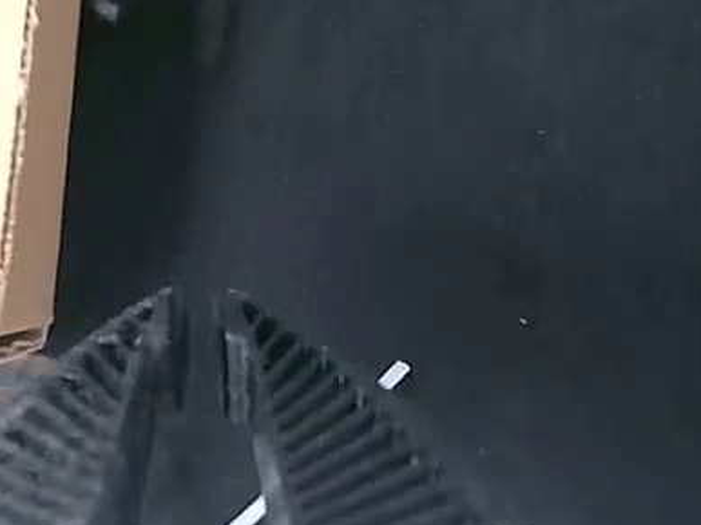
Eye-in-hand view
I'm checking: the point at (439, 35) further than 12 in from the camera?
(A) No
(B) Yes
Answer:
A
how far away is the point at (651, 225) from the camera in this shot
(A) 7.8 in
(B) 4.6 in
Answer:
A
What's the depth of the point at (605, 379) in this frame?
(A) 7.7 in
(B) 15.3 in
Answer:
A
Any idea how far the point at (444, 248) is from the point at (345, 272)?
(A) 1.8 in
(B) 0.9 in
Answer:
B
Find the real distance, not the image one, between the point at (403, 203) and the point at (439, 35).
(A) 1.6 in
(B) 2.9 in
Answer:
A
Would the point at (444, 248) be more than 3 in from the camera in this shot?
(A) Yes
(B) No
Answer:
A
How far back from the lens is the point at (345, 272)?
(A) 7.4 in
(B) 4.7 in
(C) 3.0 in
Answer:
A
Give me the depth of the point at (305, 15).
(A) 7.4 in
(B) 12.3 in
(C) 4.5 in
(D) 20.3 in
Answer:
A
